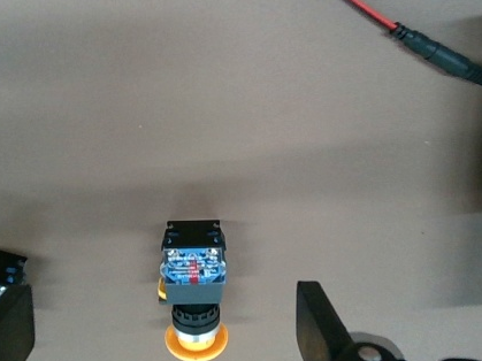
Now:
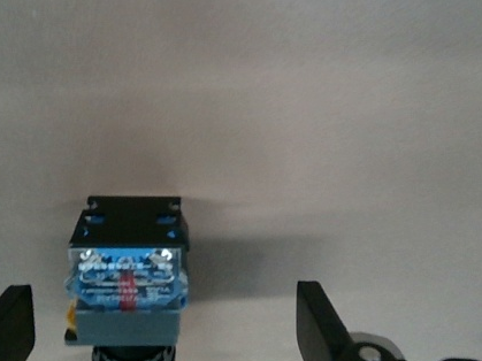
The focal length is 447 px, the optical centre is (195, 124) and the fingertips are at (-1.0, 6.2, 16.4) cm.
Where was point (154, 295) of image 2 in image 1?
[208, 274]
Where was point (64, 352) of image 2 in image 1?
[150, 317]
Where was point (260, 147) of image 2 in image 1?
[263, 190]
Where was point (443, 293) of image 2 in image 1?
[385, 276]
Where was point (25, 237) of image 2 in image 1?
[131, 245]
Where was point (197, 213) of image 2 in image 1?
[229, 228]
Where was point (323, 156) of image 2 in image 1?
[300, 194]
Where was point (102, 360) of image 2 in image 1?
[179, 313]
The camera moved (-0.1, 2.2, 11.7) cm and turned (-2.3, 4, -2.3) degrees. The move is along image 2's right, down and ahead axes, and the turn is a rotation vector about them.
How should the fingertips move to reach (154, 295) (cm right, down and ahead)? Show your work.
In image 1: (208, 274)
Lens distortion: small
Without the rotation = (208, 274) rotated by (2.3, -4, 2.3) degrees = (171, 254)
Disparity in y = 254 - 295 = -41 px
Pixels from centre = 254 - 124 = 130 px
Depth = (focal length × move down - pixels from centre × move ahead) / disparity = (447 × 2.2 - 130 × 11.7) / (-41) = (983.4 - 1521) / (-41) = -537.6 / (-41) = 13.1 cm
Right of the camera = (x - centre x) × depth / focal length = (154 - 195) × 13.1 / 447 = -1.2 cm
Down from the camera = (y - centre y) × depth / focal length = (295 - 124) × 13.1 / 447 = 5.0 cm
From the fingertips = (right, down, depth) - fingertips = (-1.2, 5.0, 13.1) - (-1.0, 6.2, 16.4) = (-0.2, -1.2, -3.3) cm
Would closing now pinch that exact spot? maybe
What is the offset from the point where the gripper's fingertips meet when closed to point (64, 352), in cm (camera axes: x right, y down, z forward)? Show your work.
In image 1: (150, 317)
Lens distortion: small
Without the rotation = (150, 317) rotated by (2.3, -4, 2.3) degrees = (112, 295)
Disparity in y = 295 - 352 = -57 px
Pixels from centre = 295 - 124 = 171 px
Depth = (focal length × move down - pixels from centre × move ahead) / disparity = (447 × 2.2 - 171 × 11.7) / (-57) = (983.4 - 2000.7) / (-57) = -1017.3 / (-57) = 17.8 cm
Right of the camera = (x - centre x) × depth / focal length = (64 - 195) × 17.8 / 447 = -5.2 cm
Down from the camera = (y - centre y) × depth / focal length = (352 - 124) × 17.8 / 447 = 9.1 cm
From the fingertips = (right, down, depth) - fingertips = (-5.2, 9.1, 17.8) - (-1.0, 6.2, 16.4) = (-4.2, 2.9, 1.4) cm
Would closing now pinch that exact spot? no
